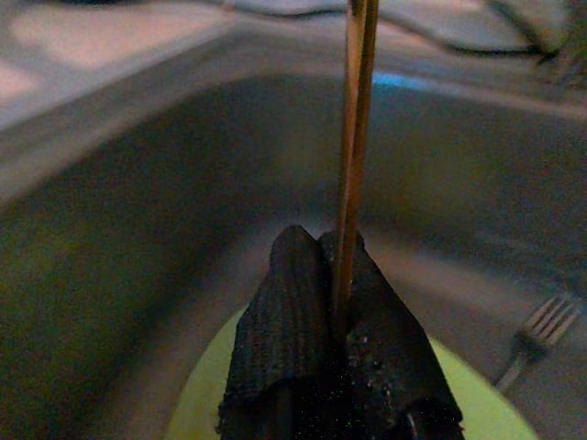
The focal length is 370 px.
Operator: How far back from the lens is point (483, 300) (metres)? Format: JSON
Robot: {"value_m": 0.319}
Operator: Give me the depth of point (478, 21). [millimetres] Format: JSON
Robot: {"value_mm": 290}
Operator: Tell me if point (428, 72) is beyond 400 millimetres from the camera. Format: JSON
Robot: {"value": false}
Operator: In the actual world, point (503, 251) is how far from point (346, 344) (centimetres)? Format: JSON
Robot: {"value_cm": 29.8}
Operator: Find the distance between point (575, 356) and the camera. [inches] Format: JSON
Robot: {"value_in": 11.4}
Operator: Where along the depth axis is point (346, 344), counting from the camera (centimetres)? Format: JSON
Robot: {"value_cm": 6.2}
